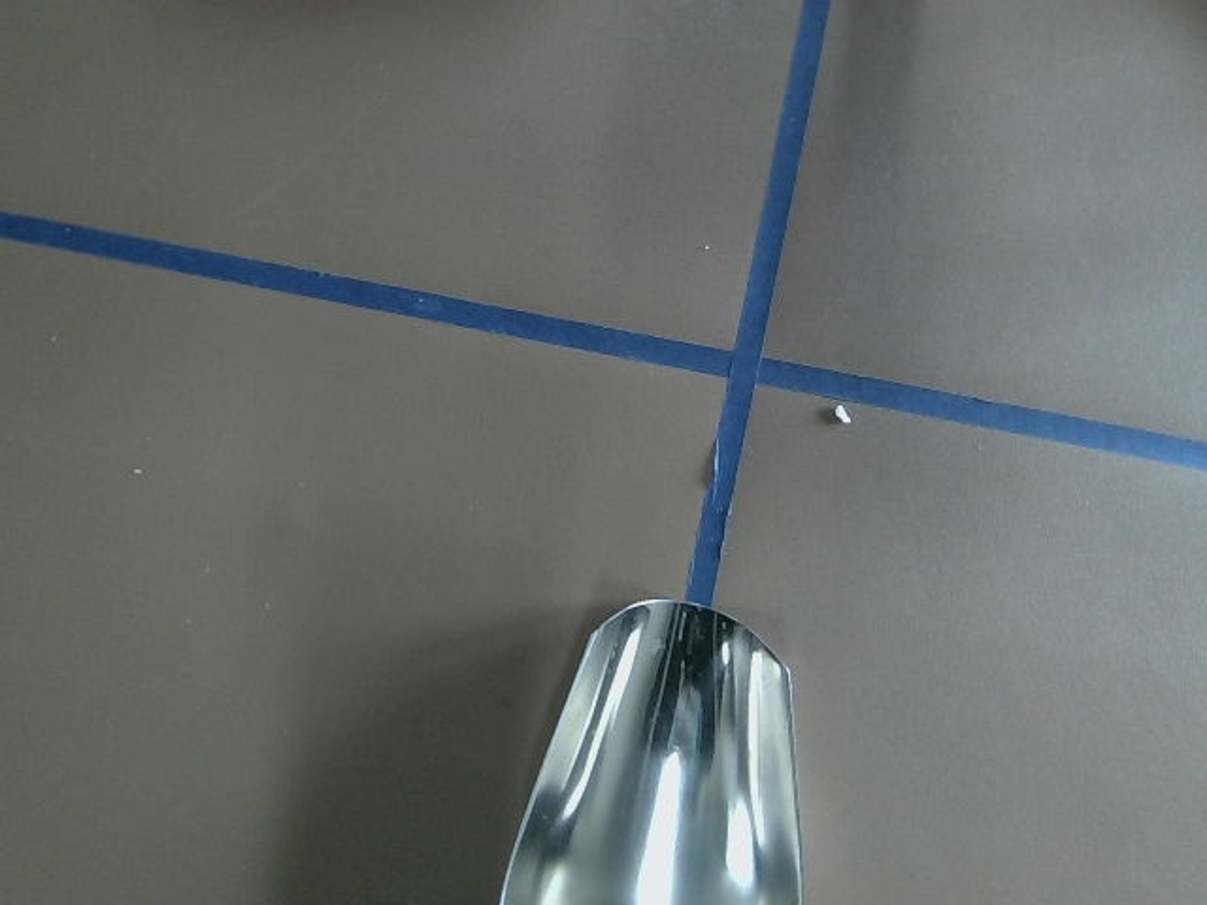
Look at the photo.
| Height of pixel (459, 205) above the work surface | 0 inches |
